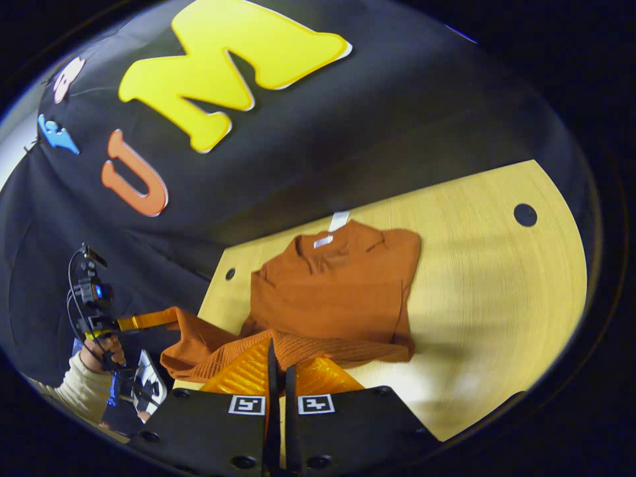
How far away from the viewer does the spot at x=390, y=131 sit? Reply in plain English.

In camera coordinates, the spot at x=390, y=131 has a depth of 12.3 inches.

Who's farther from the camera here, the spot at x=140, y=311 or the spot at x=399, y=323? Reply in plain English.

For the spot at x=140, y=311 versus the spot at x=399, y=323, the deeper object is the spot at x=140, y=311.

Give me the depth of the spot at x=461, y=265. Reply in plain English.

By my estimate, the spot at x=461, y=265 is 12.0 inches from the camera.

